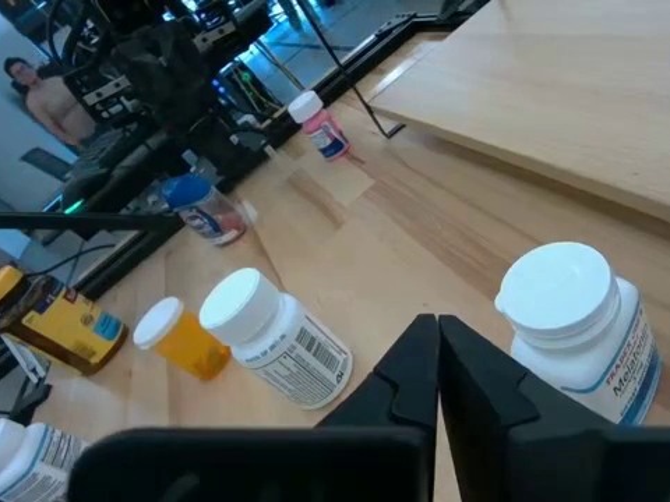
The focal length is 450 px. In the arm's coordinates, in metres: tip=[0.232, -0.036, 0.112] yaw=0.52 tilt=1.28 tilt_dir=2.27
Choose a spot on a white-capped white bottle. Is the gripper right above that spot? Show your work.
White-capped white bottle: at (570, 306)
Spot straight below the gripper: below the image
Gap right in the image ~ 0.027 m
Gap up in the image ~ 0.033 m
Image right, in the arm's axes = (cos(yaw), sin(yaw)) = (cos(0.52), sin(0.52)) = (0.868, 0.497)
Image up, in the arm's axes = (-sin(yaw), cos(yaw)) = (-0.497, 0.868)
Move = gap right * image right + gap up * image up = 0.027 * (0.868, 0.497) + 0.033 * (-0.497, 0.868) = (0.007, 0.042) m
Goal = tip + move = (0.232, -0.036) + (0.007, 0.042) = (0.239, 0.006) m
Distance to move = sqrt(0.007**2 + 0.042**2) = 0.043 m
Lined up (within 0.02 m)? 0.043 >= 0.02, so no
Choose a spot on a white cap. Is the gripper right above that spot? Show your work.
White cap: at (240, 306)
Spot straight below the gripper: below the image
Gap right in the image ~ -0.130 m
Gap up in the image ~ 0.096 m
Image right, in the arm's axes = (cos(yaw), sin(yaw)) = (cos(0.52), sin(0.52)) = (0.868, 0.497)
Image up, in the arm's axes = (-sin(yaw), cos(yaw)) = (-0.497, 0.868)
Move = gap right * image right + gap up * image up = -0.130 * (0.868, 0.497) + 0.096 * (-0.497, 0.868) = (-0.161, 0.019) m
Goal = tip + move = (0.232, -0.036) + (-0.161, 0.019) = (0.071, -0.017) m
Distance to move = sqrt((-0.161)**2 + 0.019**2) = 0.162 m
Lined up (within 0.02 m)? 0.162 >= 0.02, so no
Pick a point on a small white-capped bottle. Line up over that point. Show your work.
Small white-capped bottle: at (286, 347)
Spot straight below the gripper: below the image
Gap right in the image ~ -0.130 m
Gap up in the image ~ 0.094 m
Image right, in the arm's axes = (cos(yaw), sin(yaw)) = (cos(0.52), sin(0.52)) = (0.868, 0.497)
Image up, in the arm's axes = (-sin(yaw), cos(yaw)) = (-0.497, 0.868)
Move = gap right * image right + gap up * image up = -0.130 * (0.868, 0.497) + 0.094 * (-0.497, 0.868) = (-0.160, 0.017) m
Goal = tip + move = (0.232, -0.036) + (-0.160, 0.017) = (0.072, -0.019) m
Distance to move = sqrt((-0.160)**2 + 0.017**2) = 0.161 m
Lined up already (within 0.02 m)? 0.161 >= 0.02, so no
